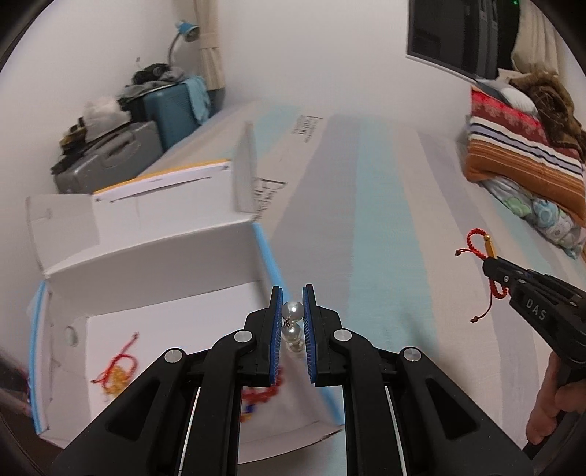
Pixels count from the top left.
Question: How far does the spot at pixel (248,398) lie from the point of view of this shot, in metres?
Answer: approximately 0.211 m

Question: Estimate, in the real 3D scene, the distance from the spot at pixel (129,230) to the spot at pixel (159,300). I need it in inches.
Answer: approximately 8.4 in

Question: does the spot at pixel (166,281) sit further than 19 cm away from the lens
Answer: yes

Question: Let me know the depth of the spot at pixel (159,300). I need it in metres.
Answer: approximately 0.287 m

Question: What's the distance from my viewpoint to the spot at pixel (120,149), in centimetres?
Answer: approximately 57.6 cm

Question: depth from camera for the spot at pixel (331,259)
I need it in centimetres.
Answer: approximately 37.5 cm

